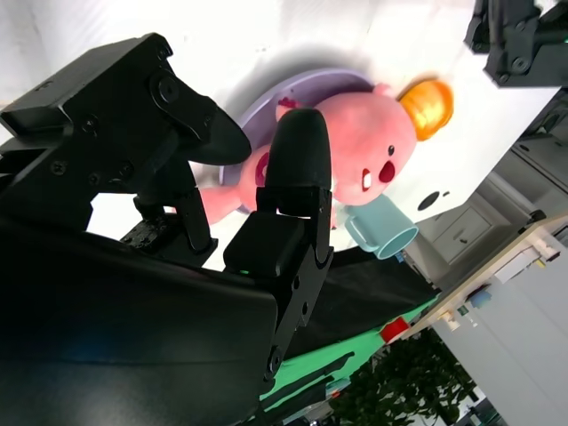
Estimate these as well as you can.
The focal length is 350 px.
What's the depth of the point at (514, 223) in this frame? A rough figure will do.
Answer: 2.1 m
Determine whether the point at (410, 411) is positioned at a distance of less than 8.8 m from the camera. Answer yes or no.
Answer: yes
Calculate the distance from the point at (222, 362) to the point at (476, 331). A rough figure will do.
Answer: 2.9 m
